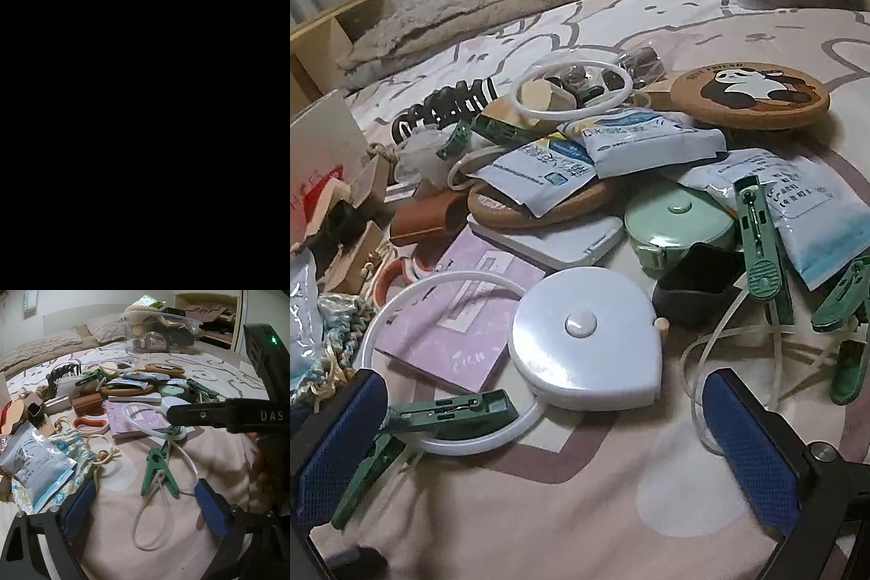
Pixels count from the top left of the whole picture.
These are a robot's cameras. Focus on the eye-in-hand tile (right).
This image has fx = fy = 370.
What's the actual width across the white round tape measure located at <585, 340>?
I'd put it at 5.0cm.

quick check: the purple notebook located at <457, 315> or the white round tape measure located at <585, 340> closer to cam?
The white round tape measure.

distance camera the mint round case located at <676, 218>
Roughly 14.4cm from the viewpoint.

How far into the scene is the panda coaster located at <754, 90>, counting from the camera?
The panda coaster located at <754, 90> sits about 16.4cm away.

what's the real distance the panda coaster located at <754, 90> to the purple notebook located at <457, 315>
Straight line: 19.2cm.

